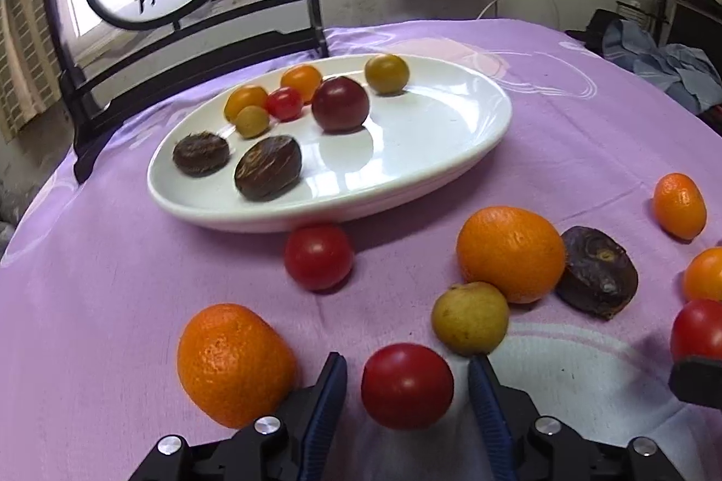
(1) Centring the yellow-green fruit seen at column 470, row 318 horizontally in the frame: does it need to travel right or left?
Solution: left
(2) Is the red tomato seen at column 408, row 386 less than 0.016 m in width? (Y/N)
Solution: N
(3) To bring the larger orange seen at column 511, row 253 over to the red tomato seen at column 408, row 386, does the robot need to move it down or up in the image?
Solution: down
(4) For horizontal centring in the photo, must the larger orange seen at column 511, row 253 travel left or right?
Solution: left
